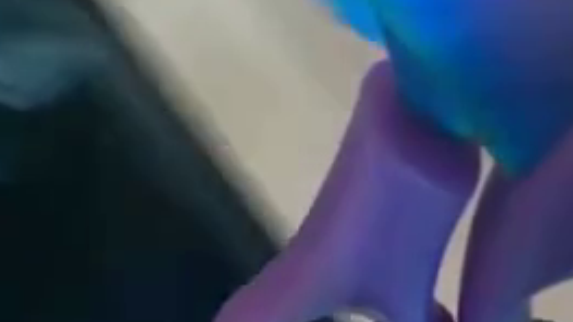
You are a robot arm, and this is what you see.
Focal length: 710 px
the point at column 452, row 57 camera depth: 7.5 centimetres
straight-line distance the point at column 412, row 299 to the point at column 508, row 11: 3.9 centimetres
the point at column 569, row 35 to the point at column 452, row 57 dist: 1.2 centimetres
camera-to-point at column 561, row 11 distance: 7.0 centimetres
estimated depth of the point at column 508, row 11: 7.0 centimetres
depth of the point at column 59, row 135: 33.7 centimetres
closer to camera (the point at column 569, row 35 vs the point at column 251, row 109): The point at column 569, row 35
